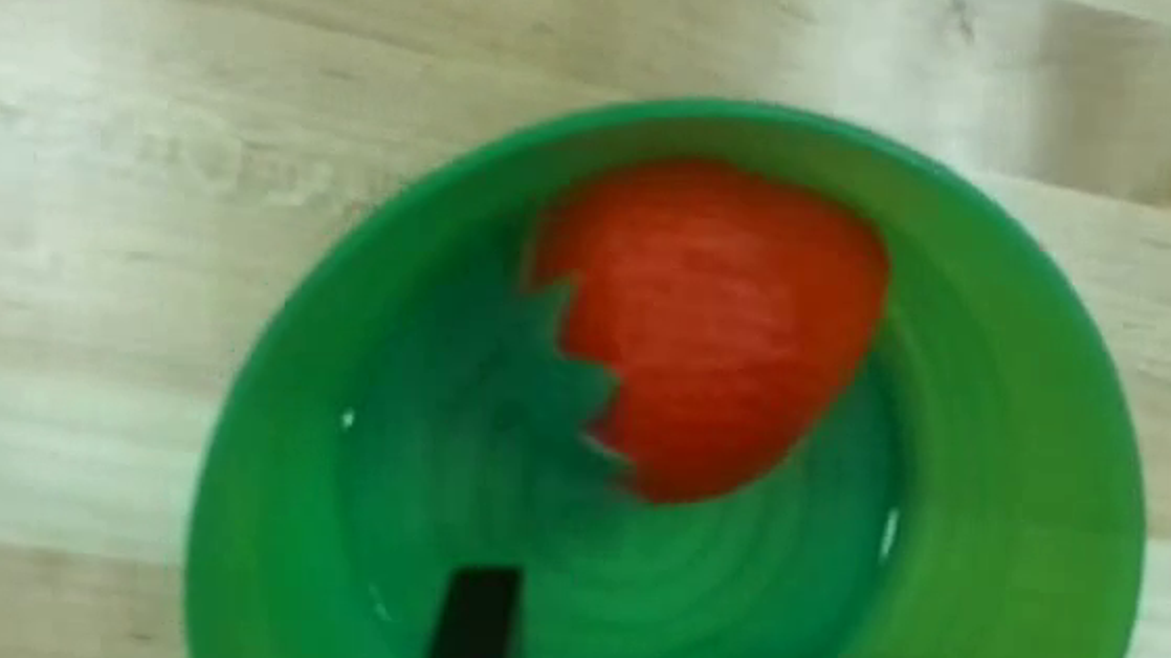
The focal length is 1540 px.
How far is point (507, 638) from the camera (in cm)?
13.7
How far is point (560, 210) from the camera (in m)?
0.204
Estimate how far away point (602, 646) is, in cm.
23.4
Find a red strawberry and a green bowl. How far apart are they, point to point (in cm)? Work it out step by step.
Red strawberry: pixel (721, 267), depth ≈ 20.0 cm
Green bowl: pixel (824, 644), depth ≈ 24.0 cm
Difference in the image plane ≈ 5.6 cm
Depth difference = 24.0 - 20.0 = 4.0 cm
Straight-line distance = sqrt(difference in the image plane^2 + depth difference^2) = sqrt(5.6^2 + 4.0^2) = 6.9 cm
